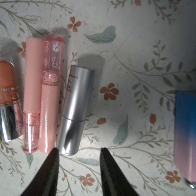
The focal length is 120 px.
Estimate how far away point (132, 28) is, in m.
0.11
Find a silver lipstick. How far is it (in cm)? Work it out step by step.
Pixel: (76, 109)
Edge pixels: (62, 109), (86, 114)
Apparent span = √((86 − 62)² + (114 − 109)²) = 25 px
Physical span ≈ 2.2 cm
Distance = focal length × physical span ÷ apparent span = 120 × 2.2 ÷ 25 = 10.6 cm
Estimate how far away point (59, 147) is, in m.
0.11
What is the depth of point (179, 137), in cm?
10.9
